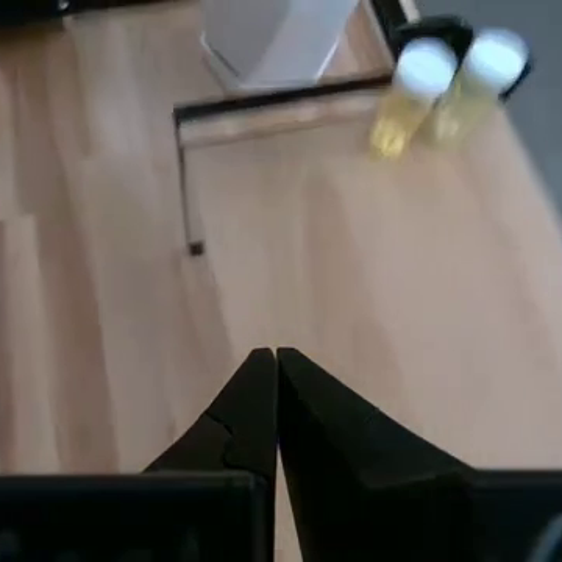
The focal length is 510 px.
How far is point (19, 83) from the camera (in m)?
0.477
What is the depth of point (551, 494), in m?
0.035
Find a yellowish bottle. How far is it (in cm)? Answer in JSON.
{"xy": [426, 63], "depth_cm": 23.8}
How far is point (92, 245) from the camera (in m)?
0.424
